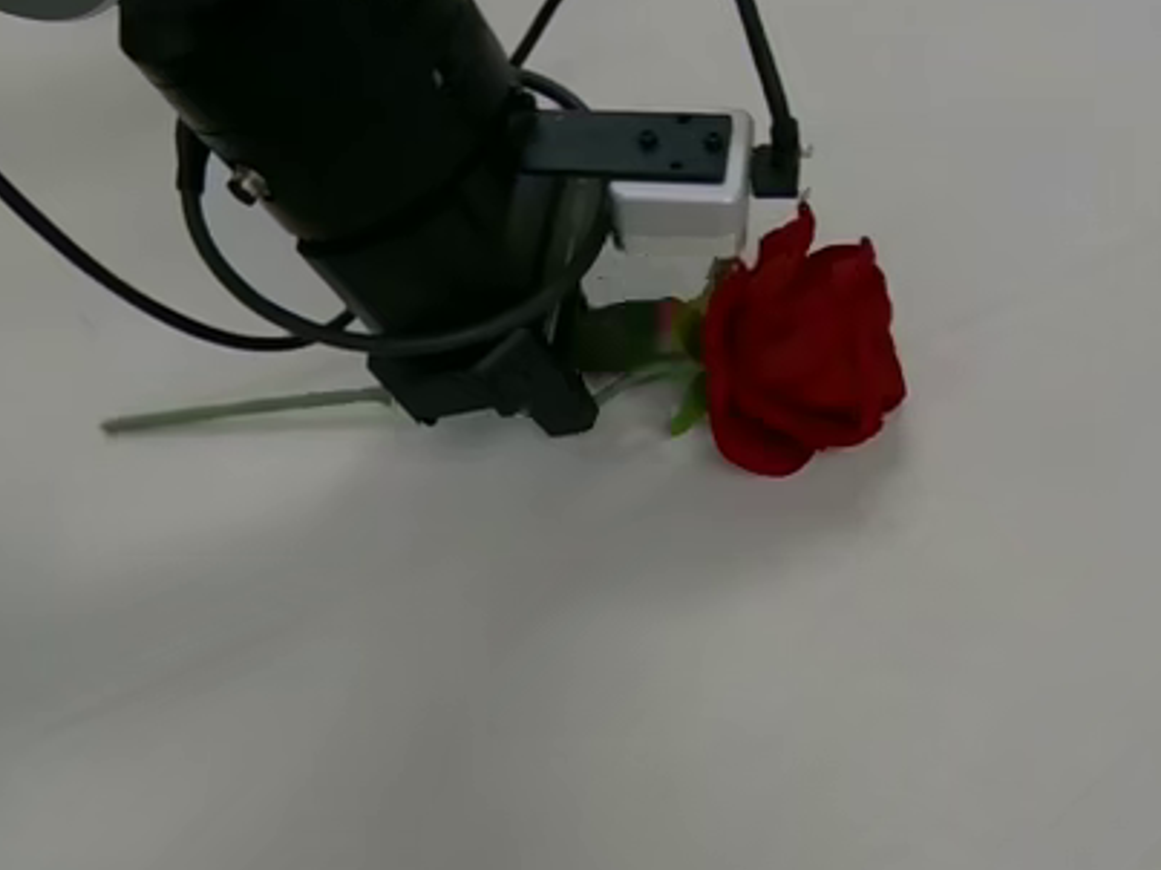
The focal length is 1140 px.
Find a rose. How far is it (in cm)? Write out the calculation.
Location: (790, 355)
Endpoints: (769, 238), (822, 450)
Size in pixels = sqrt((822 - 769)**2 + (450 - 238)**2) = 219 px
Real size ~ 7.5 cm
Depth = focal length * real size / size in pixels = 1140 * 7.5 / 219 = 39.0 cm
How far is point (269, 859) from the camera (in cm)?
40.1
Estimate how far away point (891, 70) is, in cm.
48.2
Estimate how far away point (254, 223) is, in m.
0.524
